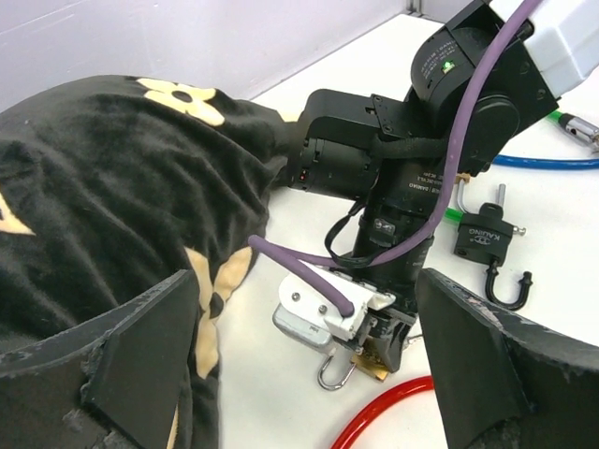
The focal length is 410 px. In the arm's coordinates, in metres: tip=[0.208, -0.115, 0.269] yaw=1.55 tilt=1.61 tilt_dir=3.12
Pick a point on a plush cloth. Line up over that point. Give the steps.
Plush cloth: pixel (100, 192)
Going straight down, the gripper lands: below the picture
Gap right in the picture: about -0.192 m
Gap up in the picture: about 0.163 m
Picture right, in the arm's axes = (cos(yaw), sin(yaw)) = (cos(1.55), sin(1.55)) = (0.021, 1.000)
Picture up, in the arm's axes = (-sin(yaw), cos(yaw)) = (-1.000, 0.021)
Move = gap right * picture right + gap up * picture up = -0.192 * (0.021, 1.000) + 0.163 * (-1.000, 0.021) = (-0.167, -0.189) m
Goal = tip + move = (0.208, -0.115) + (-0.167, -0.189) = (0.041, -0.304) m
Distance to move = sqrt((-0.167)^2 + (-0.189)^2) = 0.252 m
Lined up already (within 0.02 m)? 0.252 >= 0.02, so no
